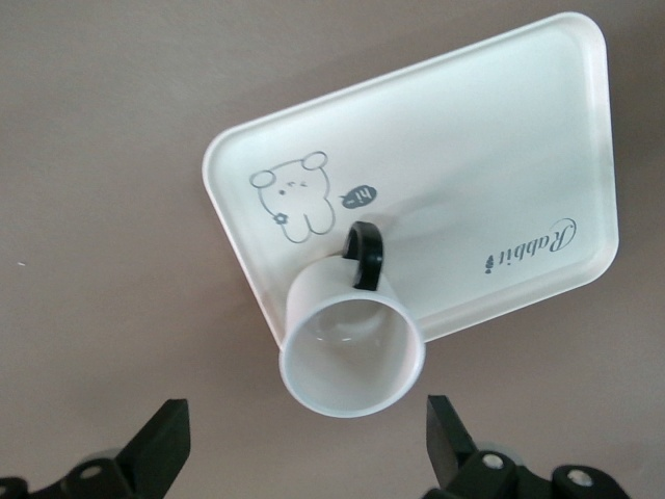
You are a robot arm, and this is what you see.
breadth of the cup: 8 centimeters
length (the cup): 12 centimeters
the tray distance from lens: 31 centimeters
